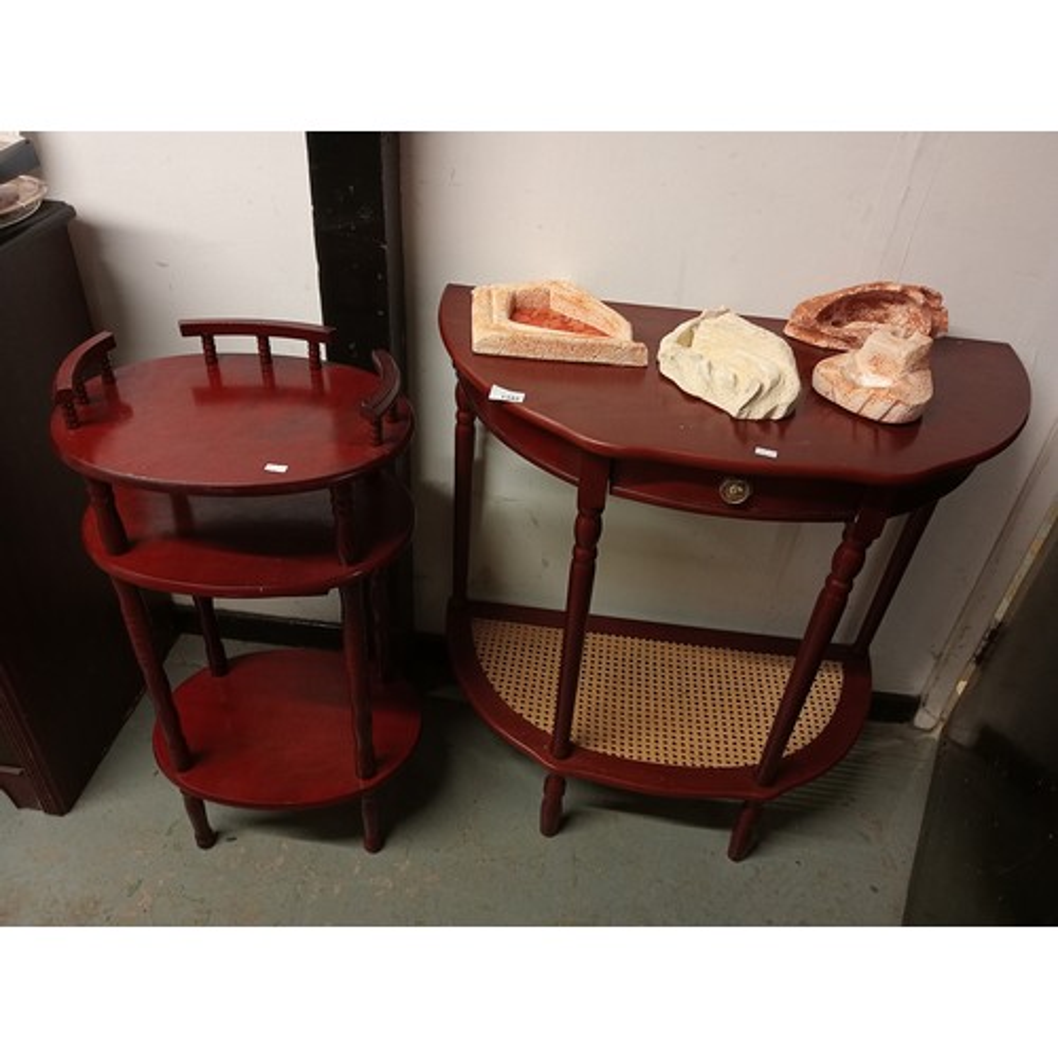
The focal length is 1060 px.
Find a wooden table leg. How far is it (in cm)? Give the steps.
Pixel: (574, 625)
Edge pixels: (549, 832), (595, 460)
Span in the image = sqrt((595 - 549)^2 + (832 - 460)^2) = 375 px
Physical span: about 50.5 cm
Distance = focal length * physical span / span in the image = 1060 * 50.5 / 375 = 142.7 cm
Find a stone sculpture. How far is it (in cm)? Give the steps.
Pixel: (551, 324)
Edge pixels: (472, 309), (646, 348)
Span in the image = sqrt((646 - 472)^2 + (348 - 309)^2) = 178 px
Physical span: about 25.0 cm
Distance = focal length * physical span / span in the image = 1060 * 25.0 / 178 = 148.9 cm
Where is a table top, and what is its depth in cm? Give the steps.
Pixel: (726, 441)
Edge pixels: (460, 377), (1018, 432)
Span in the image = sqrt((1018 - 460)^2 + (432 - 377)^2) = 561 px
Physical span: about 71.5 cm
Distance = focal length * physical span / span in the image = 1060 * 71.5 / 561 = 135.1 cm
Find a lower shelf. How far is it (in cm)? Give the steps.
Pixel: (657, 701)
Edge pixels: (453, 667), (855, 735)
Span in the image = sqrt((855 - 453)^2 + (735 - 667)^2) = 408 px
Physical span: about 69.9 cm
Distance = focal length * physical span / span in the image = 1060 * 69.9 / 408 = 181.6 cm
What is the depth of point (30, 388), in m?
1.584
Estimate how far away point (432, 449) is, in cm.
181.9
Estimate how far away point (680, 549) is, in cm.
188.6
